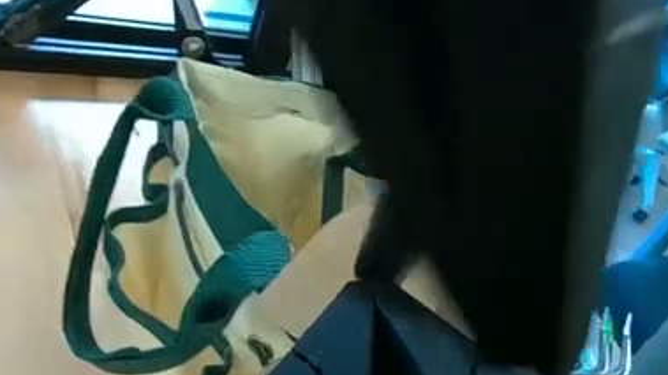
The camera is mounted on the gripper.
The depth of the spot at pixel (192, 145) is 212 mm.
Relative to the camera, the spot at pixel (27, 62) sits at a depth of 432 mm.
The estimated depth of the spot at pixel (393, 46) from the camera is 47 mm.
